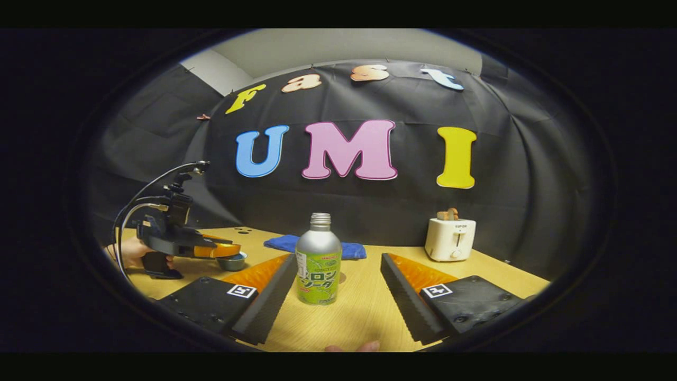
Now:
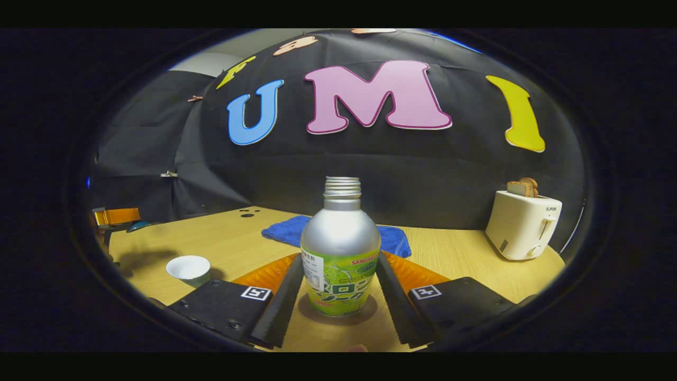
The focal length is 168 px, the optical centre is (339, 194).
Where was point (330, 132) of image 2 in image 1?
[317, 178]
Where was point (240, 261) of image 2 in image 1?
[253, 258]
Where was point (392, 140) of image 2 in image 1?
[356, 186]
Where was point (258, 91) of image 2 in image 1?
[266, 131]
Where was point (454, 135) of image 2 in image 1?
[397, 182]
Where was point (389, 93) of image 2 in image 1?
[360, 152]
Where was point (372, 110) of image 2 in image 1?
[347, 165]
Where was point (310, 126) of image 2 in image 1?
[304, 171]
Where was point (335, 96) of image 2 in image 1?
[324, 151]
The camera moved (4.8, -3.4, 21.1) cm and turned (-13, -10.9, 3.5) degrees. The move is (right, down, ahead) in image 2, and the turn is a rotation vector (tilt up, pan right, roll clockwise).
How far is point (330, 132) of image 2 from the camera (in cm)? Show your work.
Match in image 1: (317, 178)
Lens distortion: too large to triangulate
Estimated depth ≈ 41.6 cm
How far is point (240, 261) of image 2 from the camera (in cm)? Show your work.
Match in image 1: (253, 258)
Lens distortion: too large to triangulate
Estimated depth ≈ 27.9 cm
